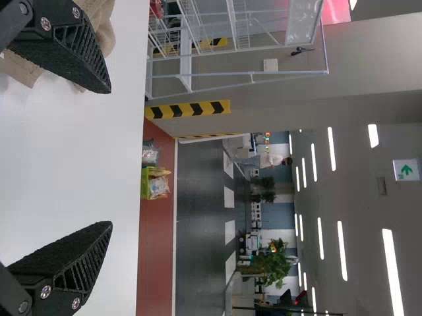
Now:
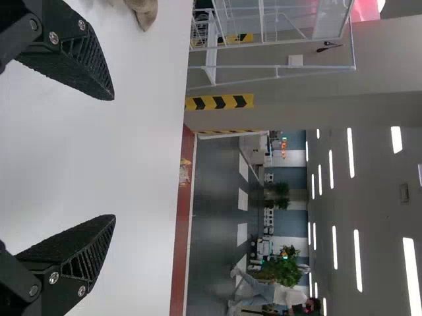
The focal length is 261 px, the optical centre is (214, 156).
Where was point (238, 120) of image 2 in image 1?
[217, 125]
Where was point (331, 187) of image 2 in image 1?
[315, 180]
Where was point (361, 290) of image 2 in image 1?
[346, 279]
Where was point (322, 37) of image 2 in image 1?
[295, 43]
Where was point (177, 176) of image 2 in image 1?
[137, 225]
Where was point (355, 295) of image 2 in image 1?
[341, 283]
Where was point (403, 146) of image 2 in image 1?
[379, 141]
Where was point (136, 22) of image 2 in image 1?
[73, 86]
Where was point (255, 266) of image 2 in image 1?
[244, 261]
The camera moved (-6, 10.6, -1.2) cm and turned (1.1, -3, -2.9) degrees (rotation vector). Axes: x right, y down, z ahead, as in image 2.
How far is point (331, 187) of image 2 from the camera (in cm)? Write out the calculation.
In image 1: (315, 180)
Lens distortion: small
Corrected for the turn = (315, 180) rotated by (-1.1, 3, 2.9) degrees = (330, 191)
Shift in y = 191 − 187 = 4 px, too small to triangulate
Depth by eye ≈ 829.5 cm
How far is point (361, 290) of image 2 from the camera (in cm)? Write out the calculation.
In image 1: (346, 279)
Lens distortion: small
Corrected for the turn = (346, 279) rotated by (-1.1, 3, 2.9) degrees = (358, 296)
Shift in y = 296 − 290 = 6 px, too small to triangulate
Depth by eye ≈ 535.1 cm
